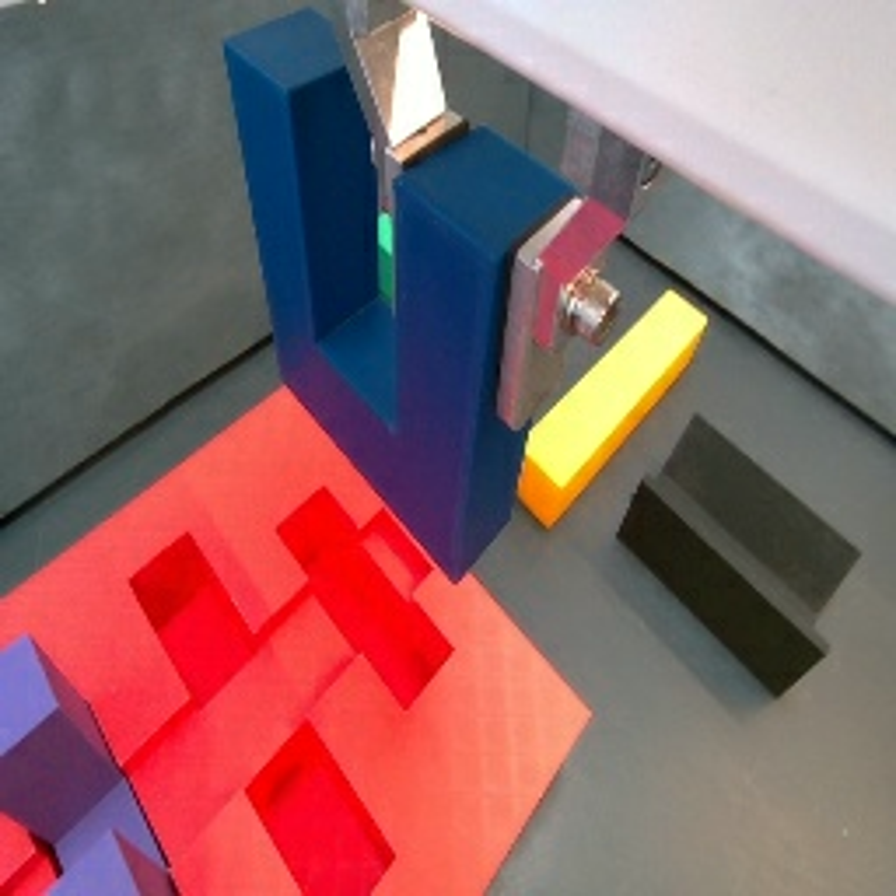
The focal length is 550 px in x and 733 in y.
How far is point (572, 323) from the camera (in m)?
0.117
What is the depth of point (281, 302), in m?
0.198
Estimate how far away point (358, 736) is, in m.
0.249
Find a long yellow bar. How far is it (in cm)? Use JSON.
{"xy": [586, 428], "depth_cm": 37.5}
